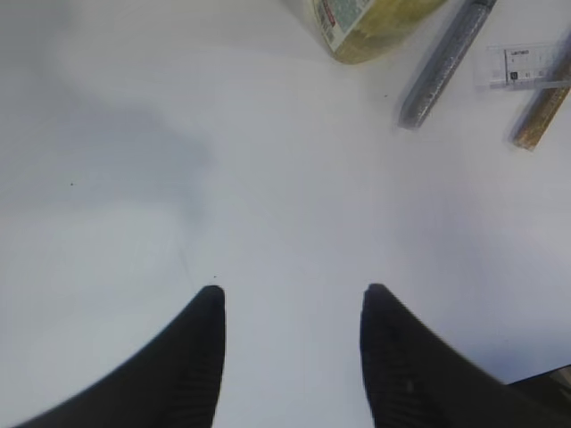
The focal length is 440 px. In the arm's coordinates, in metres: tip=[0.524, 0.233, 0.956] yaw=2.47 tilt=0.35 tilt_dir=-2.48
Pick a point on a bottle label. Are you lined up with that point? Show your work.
Bottle label: pixel (337, 15)
Spot straight below the gripper: (267, 236)
Gap right in the image ≈ 0.038 m
Gap up in the image ≈ 0.136 m
Image right, in the arm's axes = (cos(yaw), sin(yaw)) = (cos(2.47), sin(2.47)) = (-0.783, 0.622)
Image up, in the arm's axes = (-sin(yaw), cos(yaw)) = (-0.622, -0.783)
Move = gap right × image right + gap up × image up = 0.038 × (-0.783, 0.622) + 0.136 × (-0.622, -0.783) = (-0.114, -0.083) m
Target = tip + move = (0.524, 0.233) + (-0.114, -0.083) = (0.410, 0.150) m
Length of the move = √((-0.114)² + (-0.083)²) = 0.141 m
Lined up (within 0.02 m)? 0.141 ≥ 0.02, so no
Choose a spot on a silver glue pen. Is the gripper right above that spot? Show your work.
Silver glue pen: pixel (467, 26)
Spot straight below the gripper: (267, 236)
Gap right in the image ≈ 0.136 m
Gap up in the image ≈ 0.148 m
Image right, in the arm's axes = (cos(yaw), sin(yaw)) = (cos(2.47), sin(2.47)) = (-0.783, 0.622)
Image up, in the arm's axes = (-sin(yaw), cos(yaw)) = (-0.622, -0.783)
Move = gap right × image right + gap up × image up = 0.136 × (-0.783, 0.622) + 0.148 × (-0.622, -0.783) = (-0.199, -0.031) m
Target = tip + move = (0.524, 0.233) + (-0.199, -0.031) = (0.325, 0.202) m
Length of the move = √((-0.199)² + (-0.031)²) = 0.201 m
Lined up (within 0.02 m)? 0.201 ≥ 0.02, so no
